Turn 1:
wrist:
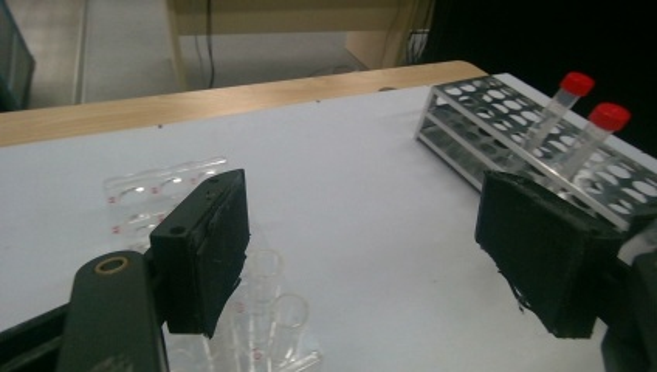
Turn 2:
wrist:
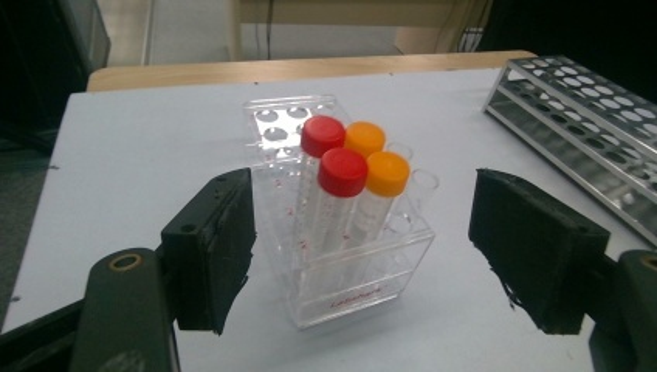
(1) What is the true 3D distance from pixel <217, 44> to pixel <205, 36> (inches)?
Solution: 5.1
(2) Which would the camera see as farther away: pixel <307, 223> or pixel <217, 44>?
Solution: pixel <217, 44>
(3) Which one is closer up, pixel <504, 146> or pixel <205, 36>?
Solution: pixel <504, 146>
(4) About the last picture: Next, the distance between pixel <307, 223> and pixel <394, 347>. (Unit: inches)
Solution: 4.1
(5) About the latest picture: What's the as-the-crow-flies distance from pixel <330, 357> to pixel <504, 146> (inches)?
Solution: 12.6
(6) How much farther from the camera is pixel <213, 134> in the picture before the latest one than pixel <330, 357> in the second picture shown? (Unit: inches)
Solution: 6.8
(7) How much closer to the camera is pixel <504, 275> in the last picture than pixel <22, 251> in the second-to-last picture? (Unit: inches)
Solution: 6.3
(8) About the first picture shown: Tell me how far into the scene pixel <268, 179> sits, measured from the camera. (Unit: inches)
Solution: 13.3
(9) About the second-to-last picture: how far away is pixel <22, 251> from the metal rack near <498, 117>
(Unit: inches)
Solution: 16.9
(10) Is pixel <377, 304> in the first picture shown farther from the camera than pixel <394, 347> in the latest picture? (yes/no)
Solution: yes
